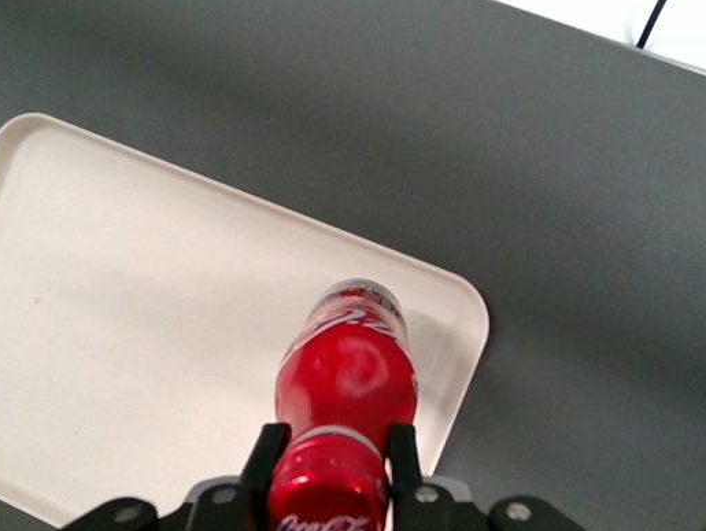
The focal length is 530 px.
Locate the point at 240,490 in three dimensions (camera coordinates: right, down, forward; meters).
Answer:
(-0.024, 0.049, 0.113)

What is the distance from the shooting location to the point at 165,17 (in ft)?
1.26

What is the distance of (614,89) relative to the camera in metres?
0.35

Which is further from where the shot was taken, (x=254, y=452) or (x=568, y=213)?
(x=568, y=213)

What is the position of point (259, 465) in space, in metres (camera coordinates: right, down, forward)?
(-0.022, 0.048, 0.125)

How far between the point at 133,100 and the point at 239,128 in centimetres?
8.2

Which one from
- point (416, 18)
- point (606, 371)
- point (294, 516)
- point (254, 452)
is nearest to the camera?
point (294, 516)

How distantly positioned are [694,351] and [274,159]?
0.31 m

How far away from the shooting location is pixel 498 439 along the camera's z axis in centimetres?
34.6

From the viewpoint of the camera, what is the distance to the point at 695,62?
0.36 m

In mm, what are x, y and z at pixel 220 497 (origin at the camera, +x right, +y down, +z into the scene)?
(-27, 48, 108)

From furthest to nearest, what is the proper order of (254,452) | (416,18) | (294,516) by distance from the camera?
(416,18)
(254,452)
(294,516)

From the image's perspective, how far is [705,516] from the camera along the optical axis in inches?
12.99

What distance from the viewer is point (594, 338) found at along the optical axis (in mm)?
342

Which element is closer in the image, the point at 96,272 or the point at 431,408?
the point at 431,408

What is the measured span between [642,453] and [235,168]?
334 mm

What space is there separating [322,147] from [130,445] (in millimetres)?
249

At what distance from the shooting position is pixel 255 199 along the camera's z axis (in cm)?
37.0

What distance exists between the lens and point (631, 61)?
1.142ft

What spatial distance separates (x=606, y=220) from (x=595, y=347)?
0.277 feet

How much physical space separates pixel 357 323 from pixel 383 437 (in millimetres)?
44

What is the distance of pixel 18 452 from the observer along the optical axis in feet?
1.25
